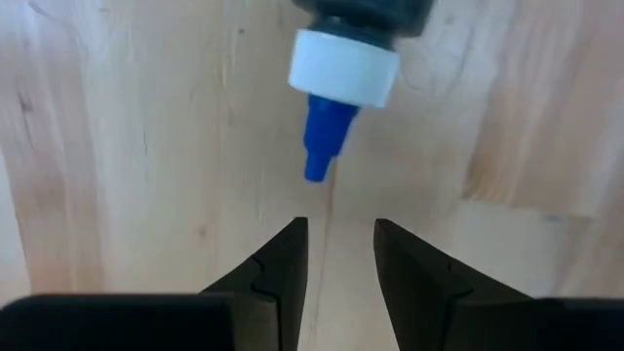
As seen by the hand camera, should the hand move up or down to line up on the bottle at pixel (345,58)?
up

What distance is the bottle at pixel (345,58) from the camera at? A rough figure will do. Don't use digits.
seven centimetres

